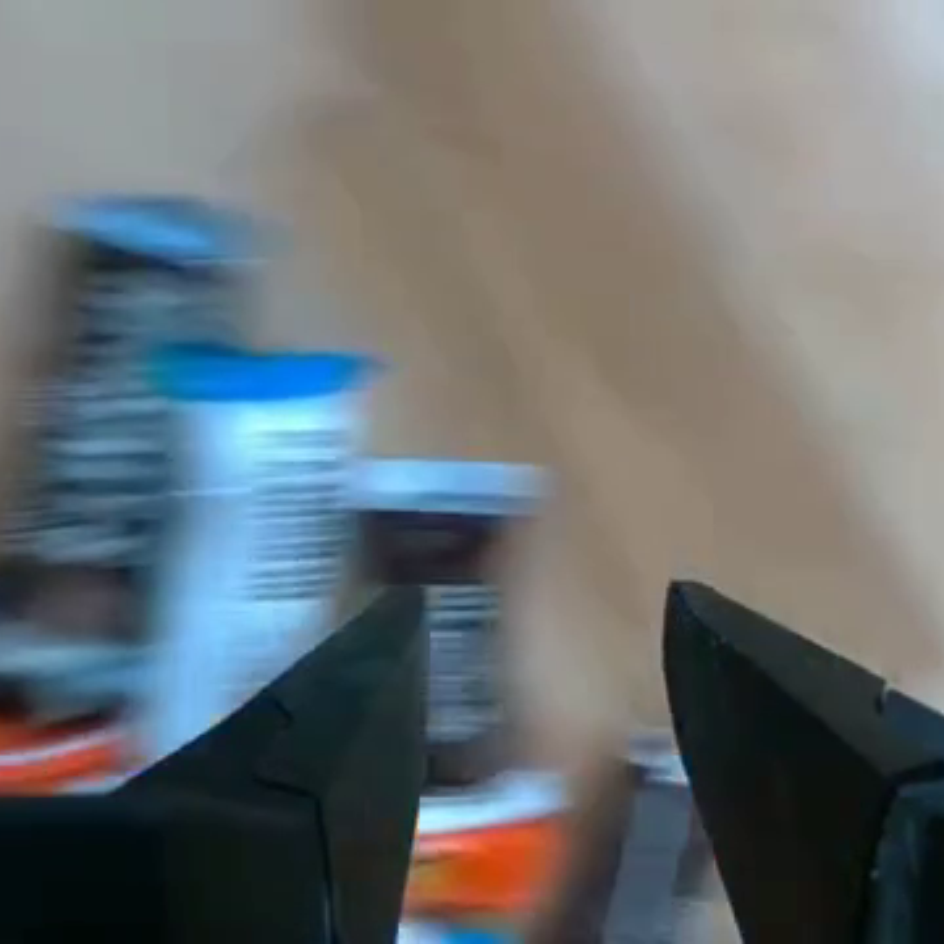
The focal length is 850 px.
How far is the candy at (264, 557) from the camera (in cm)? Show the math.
Actual size ≈ 2.9 cm
Edges: (171, 550), (340, 563)
Size in the image = √((340 - 171)² + (563 - 550)²) = 169 px
Depth = focal length · actual size / size in the image = 850 · 2.9 / 169 = 14.6 cm
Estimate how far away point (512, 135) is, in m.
0.146
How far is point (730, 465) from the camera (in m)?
0.168
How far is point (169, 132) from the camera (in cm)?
14.0
